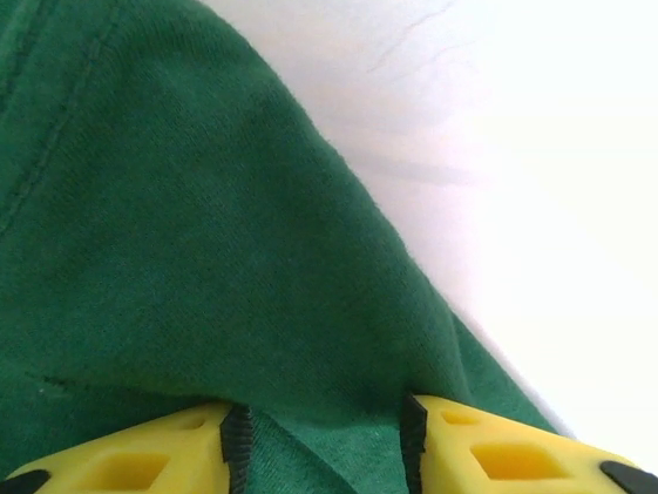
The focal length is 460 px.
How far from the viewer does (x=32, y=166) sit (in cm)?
7.3

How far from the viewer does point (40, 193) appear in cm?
7.4

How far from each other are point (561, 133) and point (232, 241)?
0.264 feet

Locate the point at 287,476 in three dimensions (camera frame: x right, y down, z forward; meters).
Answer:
(-0.009, 0.049, 0.099)

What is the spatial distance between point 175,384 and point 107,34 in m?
0.060

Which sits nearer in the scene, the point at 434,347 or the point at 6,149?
the point at 6,149

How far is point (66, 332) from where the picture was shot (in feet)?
0.256

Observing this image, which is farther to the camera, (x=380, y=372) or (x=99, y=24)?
(x=380, y=372)

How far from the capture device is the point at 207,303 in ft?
0.265

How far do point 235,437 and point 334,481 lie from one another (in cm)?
3.0

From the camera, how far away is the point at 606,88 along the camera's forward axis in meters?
0.111

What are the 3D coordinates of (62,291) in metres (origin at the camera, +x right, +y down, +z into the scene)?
(-0.046, 0.008, 0.078)

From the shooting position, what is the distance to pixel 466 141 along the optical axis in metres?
0.102

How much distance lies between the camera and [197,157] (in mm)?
79

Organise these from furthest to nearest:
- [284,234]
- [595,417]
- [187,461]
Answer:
1. [595,417]
2. [284,234]
3. [187,461]

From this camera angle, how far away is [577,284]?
115 millimetres

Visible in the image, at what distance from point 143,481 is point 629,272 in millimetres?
120

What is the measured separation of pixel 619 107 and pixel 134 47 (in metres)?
0.109

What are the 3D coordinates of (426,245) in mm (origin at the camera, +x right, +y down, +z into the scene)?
(21, 0, 102)

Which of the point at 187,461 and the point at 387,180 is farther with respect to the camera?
the point at 387,180

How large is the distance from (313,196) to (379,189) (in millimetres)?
18

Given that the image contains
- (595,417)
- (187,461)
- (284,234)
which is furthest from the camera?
(595,417)

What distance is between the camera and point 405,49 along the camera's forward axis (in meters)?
0.095
